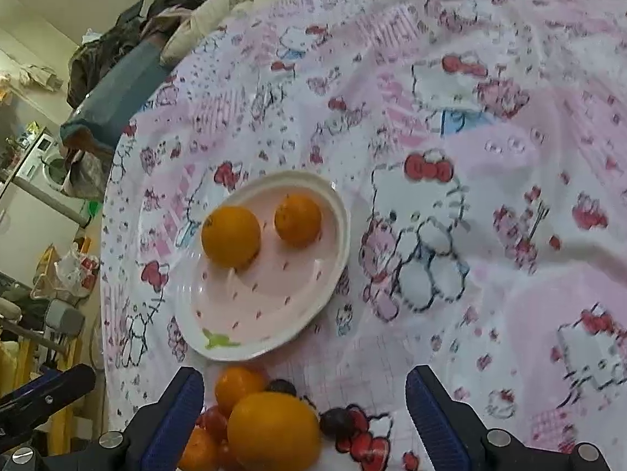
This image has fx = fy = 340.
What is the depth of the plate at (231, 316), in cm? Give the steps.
Physical size ≈ 19.3 cm
Opposite edges: (198, 352), (328, 183)
Apparent size = √((328 - 198)² + (352 - 183)²) = 213 px
Distance from the camera = focal length × physical size / apparent size = 340 × 19.3 / 213 = 30.8 cm
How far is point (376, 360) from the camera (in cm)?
22.2
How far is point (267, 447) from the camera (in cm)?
19.6
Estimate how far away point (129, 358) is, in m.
0.345
